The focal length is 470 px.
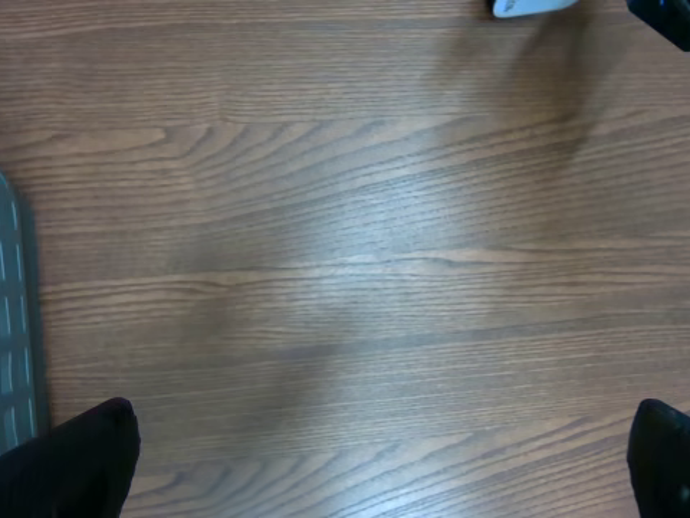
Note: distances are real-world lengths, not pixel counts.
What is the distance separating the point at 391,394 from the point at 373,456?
55mm

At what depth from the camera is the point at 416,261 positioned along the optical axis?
0.409 metres

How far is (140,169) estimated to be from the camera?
15.60 inches

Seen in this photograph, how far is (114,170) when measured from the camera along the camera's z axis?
0.395 meters

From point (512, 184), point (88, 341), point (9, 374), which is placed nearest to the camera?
point (9, 374)

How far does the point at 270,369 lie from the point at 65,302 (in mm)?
173

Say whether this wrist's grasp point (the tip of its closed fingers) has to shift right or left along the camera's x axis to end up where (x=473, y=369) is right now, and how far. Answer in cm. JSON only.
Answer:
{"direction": "right", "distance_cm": 11.0}

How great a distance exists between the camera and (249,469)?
39.4cm

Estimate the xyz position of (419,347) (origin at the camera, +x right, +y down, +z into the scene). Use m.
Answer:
(0.066, 0.078, 0.407)

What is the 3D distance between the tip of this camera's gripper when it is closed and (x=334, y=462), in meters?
0.335

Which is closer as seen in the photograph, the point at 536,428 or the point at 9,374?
the point at 9,374

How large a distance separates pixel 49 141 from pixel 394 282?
30.6 cm

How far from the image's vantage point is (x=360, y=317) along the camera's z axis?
40.4cm

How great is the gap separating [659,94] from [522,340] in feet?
0.904

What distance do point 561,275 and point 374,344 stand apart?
0.184 metres

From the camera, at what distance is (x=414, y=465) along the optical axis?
0.403 m

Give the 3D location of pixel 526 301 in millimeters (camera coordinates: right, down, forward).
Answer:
(166, 39, 415)

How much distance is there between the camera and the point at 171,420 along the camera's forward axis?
0.391 m

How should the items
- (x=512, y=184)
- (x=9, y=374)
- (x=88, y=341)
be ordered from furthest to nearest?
(x=512, y=184) > (x=88, y=341) > (x=9, y=374)

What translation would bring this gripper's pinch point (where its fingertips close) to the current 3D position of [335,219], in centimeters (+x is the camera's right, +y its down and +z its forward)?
(-1.3, -6.8, 31.0)

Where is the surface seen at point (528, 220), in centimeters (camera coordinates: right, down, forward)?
(16.8, -3.5, 41.7)

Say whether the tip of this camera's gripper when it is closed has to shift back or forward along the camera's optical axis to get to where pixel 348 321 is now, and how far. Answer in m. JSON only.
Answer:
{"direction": "forward", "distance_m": 0.308}

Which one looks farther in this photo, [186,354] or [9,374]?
[186,354]

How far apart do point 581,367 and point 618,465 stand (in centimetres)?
37.5

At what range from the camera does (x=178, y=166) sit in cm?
39.8

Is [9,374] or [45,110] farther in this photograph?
[45,110]

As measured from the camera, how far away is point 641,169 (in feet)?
1.400
